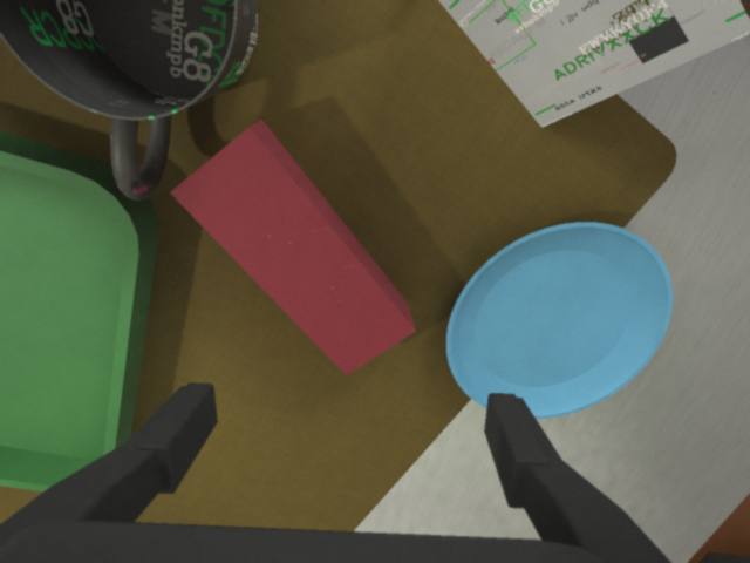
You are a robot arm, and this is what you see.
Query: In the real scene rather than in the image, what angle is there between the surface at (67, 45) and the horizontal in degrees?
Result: 87
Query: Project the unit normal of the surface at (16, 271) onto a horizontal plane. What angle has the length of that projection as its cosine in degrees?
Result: 90
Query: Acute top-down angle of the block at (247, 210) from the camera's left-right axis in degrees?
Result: 54
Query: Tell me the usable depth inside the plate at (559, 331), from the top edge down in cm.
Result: 1
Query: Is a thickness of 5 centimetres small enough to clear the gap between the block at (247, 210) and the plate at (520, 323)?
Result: No
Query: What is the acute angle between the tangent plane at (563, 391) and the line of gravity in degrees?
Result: 68
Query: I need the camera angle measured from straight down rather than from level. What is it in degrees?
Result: 26
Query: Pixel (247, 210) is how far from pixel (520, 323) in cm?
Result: 20
